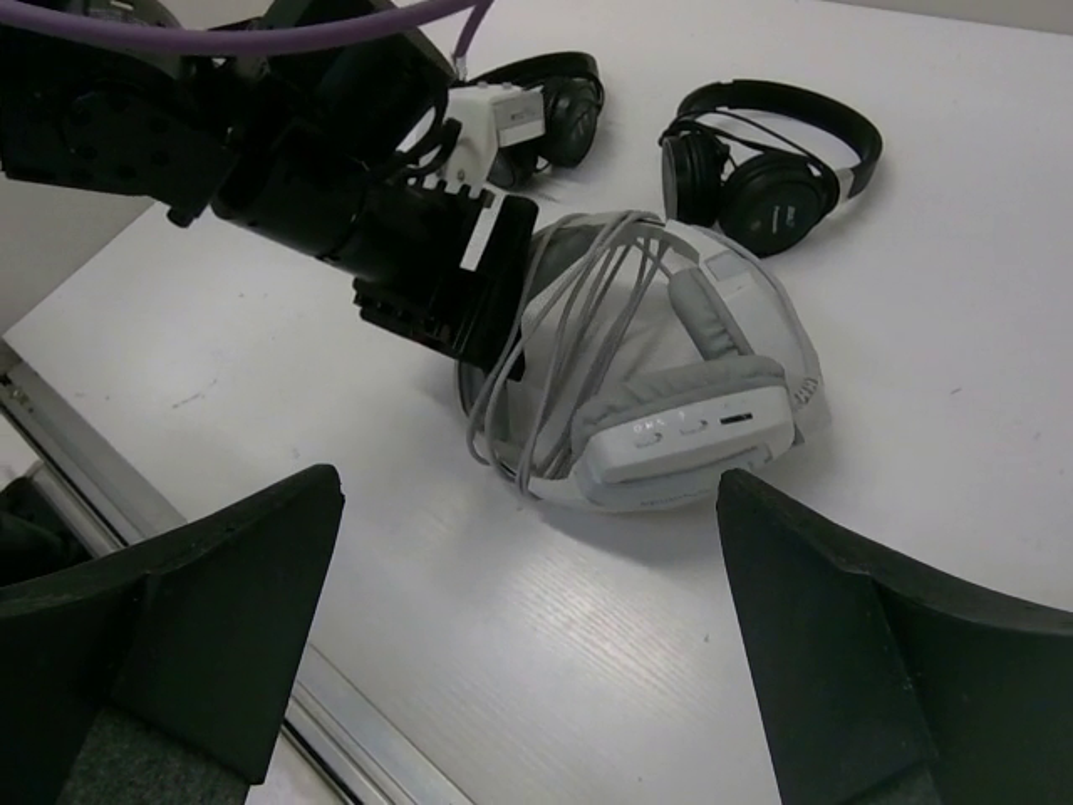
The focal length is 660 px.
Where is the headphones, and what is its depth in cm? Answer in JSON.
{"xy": [649, 440], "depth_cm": 30.6}
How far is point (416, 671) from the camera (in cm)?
37.7
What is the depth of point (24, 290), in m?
0.637
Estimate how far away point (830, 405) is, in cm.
40.3
